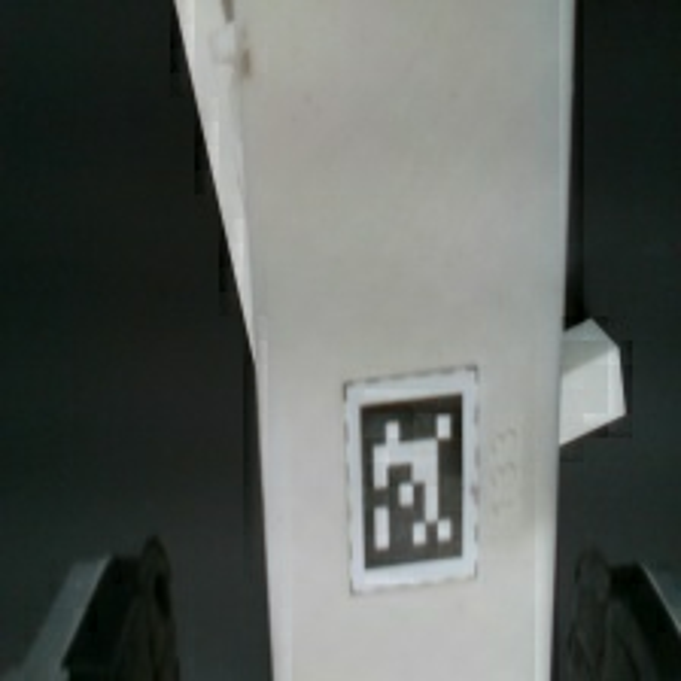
* **depth difference (point (576, 171) farther than point (390, 34)) (millimeters):** 167
* **point-to-point distance point (266, 402)–point (548, 104) (millimeters):** 58
* **point (266, 402) depth estimate (millimeters):** 90
